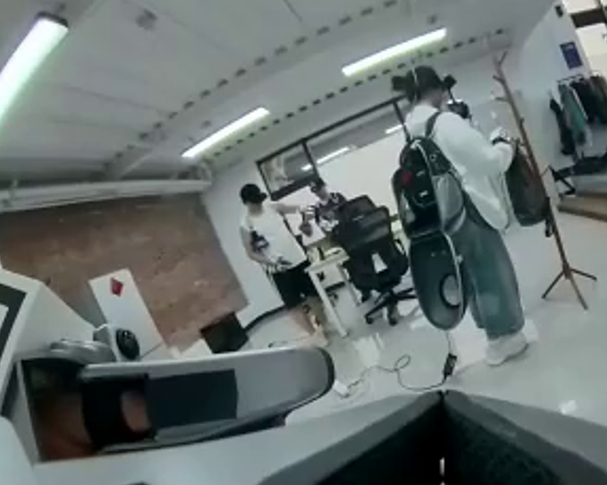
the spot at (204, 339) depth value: 4220 millimeters.
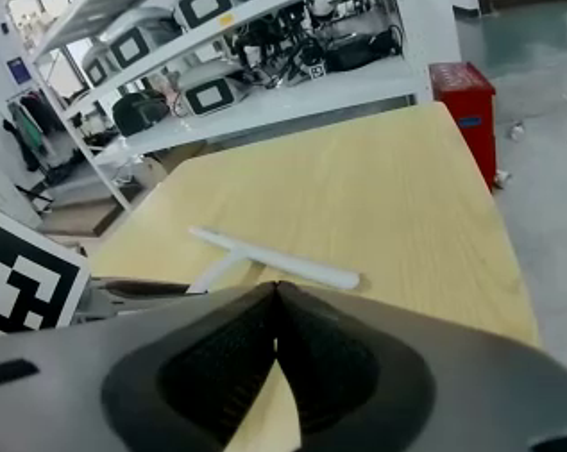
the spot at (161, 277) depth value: 320 millimeters.
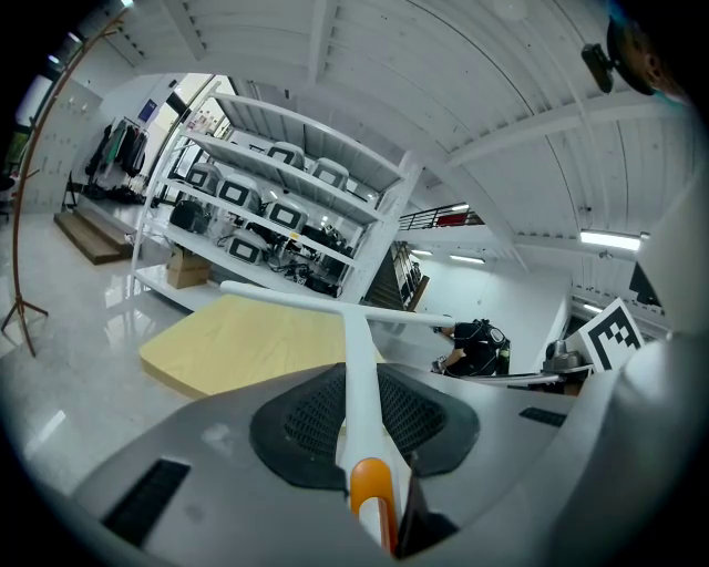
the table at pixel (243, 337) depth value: 346 millimeters.
